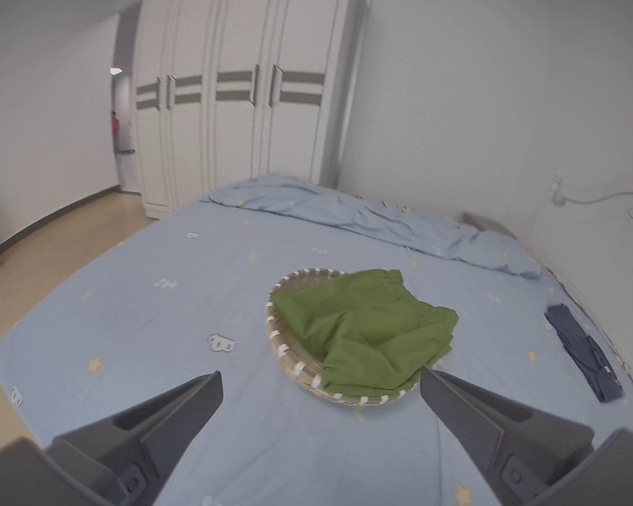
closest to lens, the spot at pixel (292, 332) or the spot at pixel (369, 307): the spot at pixel (292, 332)
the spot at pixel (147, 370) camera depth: 26 cm
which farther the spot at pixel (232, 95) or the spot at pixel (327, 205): the spot at pixel (232, 95)
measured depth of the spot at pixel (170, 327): 35 cm
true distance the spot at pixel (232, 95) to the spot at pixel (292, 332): 148 cm
